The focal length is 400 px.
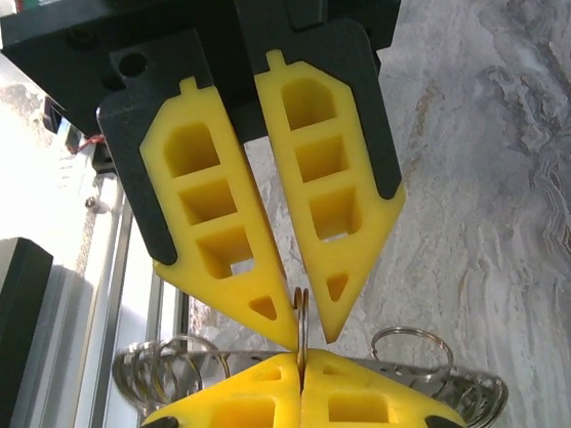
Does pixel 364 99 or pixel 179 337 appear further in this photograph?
pixel 179 337

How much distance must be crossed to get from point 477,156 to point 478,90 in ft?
0.250

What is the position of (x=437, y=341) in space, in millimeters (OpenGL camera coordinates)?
(91, -76, -234)

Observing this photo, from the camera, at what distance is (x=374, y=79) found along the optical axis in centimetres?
8.7

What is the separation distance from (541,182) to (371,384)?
282 millimetres

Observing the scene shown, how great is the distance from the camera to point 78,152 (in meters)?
0.347

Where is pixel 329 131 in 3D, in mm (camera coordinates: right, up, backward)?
(10, 18, -87)

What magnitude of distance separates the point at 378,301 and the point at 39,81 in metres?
0.217

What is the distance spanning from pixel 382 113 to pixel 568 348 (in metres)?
0.224

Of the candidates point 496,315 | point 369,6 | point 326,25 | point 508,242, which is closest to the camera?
point 326,25

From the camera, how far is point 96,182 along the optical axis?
340 millimetres

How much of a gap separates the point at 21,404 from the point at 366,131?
0.906 ft

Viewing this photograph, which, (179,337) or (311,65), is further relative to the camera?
(179,337)

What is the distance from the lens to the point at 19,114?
40.2 centimetres

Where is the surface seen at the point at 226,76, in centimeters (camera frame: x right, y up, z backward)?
(-1.7, 3.9, -11.3)

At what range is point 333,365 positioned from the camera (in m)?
0.082

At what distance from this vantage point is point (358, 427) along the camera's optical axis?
0.060 m

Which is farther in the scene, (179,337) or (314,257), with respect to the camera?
(179,337)

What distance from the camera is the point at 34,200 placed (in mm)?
339

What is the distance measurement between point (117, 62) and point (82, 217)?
0.862ft

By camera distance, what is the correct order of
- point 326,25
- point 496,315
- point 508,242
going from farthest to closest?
point 508,242 → point 496,315 → point 326,25

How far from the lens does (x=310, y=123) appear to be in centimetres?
9.7

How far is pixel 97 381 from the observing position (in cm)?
25.1
